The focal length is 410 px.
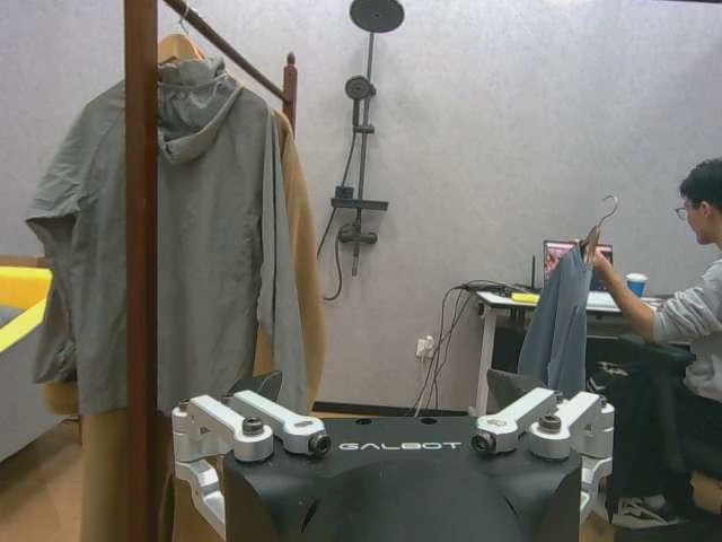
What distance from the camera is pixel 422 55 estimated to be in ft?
6.527

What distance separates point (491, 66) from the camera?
1986 mm

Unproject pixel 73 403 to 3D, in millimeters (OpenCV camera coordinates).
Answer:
(-586, 285, 847)

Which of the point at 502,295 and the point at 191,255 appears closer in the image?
the point at 191,255

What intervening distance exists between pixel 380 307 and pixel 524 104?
4.067 ft

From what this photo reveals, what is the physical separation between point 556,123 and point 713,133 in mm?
770

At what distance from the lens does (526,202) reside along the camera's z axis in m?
2.058

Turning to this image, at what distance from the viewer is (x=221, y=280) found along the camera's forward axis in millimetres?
741

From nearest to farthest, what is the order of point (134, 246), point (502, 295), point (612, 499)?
point (134, 246) < point (612, 499) < point (502, 295)

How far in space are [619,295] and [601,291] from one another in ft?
2.432

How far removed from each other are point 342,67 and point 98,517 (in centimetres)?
196.8

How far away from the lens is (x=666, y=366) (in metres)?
1.197

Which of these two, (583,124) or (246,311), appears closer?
(246,311)

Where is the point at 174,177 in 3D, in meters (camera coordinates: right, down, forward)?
(-0.339, -0.171, 0.770)

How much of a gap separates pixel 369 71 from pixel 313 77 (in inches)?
11.12

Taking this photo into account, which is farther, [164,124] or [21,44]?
[21,44]

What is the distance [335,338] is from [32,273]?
135.4 centimetres

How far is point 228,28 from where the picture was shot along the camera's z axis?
1.994 meters

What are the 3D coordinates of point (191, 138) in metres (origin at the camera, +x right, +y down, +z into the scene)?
(-0.295, -0.236, 0.740)

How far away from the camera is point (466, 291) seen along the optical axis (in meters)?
2.110

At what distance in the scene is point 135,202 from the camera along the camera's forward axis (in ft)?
2.247

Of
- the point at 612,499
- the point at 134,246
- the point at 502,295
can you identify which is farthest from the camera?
the point at 502,295

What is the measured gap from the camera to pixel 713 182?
1.207 meters
